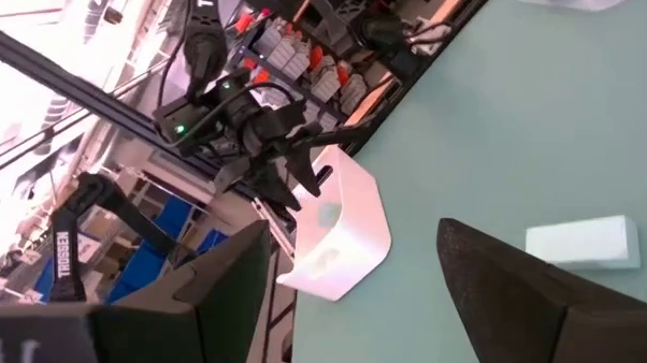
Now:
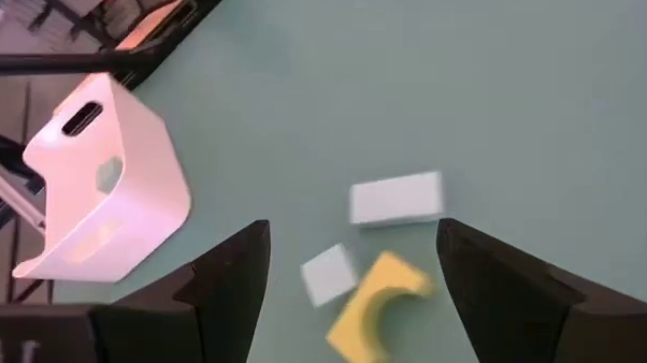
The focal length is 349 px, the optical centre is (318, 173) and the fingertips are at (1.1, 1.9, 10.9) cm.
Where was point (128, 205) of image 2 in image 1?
[344, 239]
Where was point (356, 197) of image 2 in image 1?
[529, 238]
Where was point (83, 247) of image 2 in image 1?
[314, 268]
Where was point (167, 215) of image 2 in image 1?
[372, 251]
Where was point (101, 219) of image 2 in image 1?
[326, 247]
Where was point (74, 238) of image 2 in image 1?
[310, 260]
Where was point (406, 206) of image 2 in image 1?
[589, 250]
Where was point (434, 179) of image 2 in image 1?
[620, 223]
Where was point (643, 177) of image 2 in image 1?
out of view
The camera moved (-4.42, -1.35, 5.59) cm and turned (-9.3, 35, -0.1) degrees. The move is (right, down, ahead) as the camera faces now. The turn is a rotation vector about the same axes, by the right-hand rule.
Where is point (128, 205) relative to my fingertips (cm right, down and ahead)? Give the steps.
Match in image 1: (344, 239)
Lens distortion: small
Without the rotation = (344, 239) rotated by (9.3, -35, 0.1) degrees = (112, 185)
Shift in y = 185 − 205 = -20 px
Pixels from centre = 185 − 173 = 12 px
Depth = (focal length × move down − pixels from centre × move ahead) / shift = (349 × (-1.35) − 12 × 5.59) / (-20) = (-471.15 − 67.08) / (-20) = -538.23 / (-20) = 26.9 cm
Right of the camera ≈ -14.8 cm
Down from the camera ≈ 2.5 cm
From the fingertips = (right, down, depth) − fingertips = (-14.8, 2.5, 26.9) − (1.1, 1.9, 10.9) = (-15.9, 0.6, 16.0) cm
Between the fingers? no
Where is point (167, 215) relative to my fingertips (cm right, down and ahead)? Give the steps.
Match in image 1: (372, 251)
Lens distortion: small, but there's too little parallax to triangulate reliably
Depth ≈ 30.2 cm
Right of the camera = (x − centre x) × depth / focal length = (167 − 318) × 30.2 / 349 = -13.1 cm
Down from the camera = (y − centre y) × depth / focal length = (215 − 173) × 30.2 / 349 = 3.6 cm
From the fingertips = (right, down, depth) − fingertips = (-13.1, 3.6, 30.2) − (1.1, 1.9, 10.9) = (-14.2, 1.7, 19.3) cm
Between the fingers? no
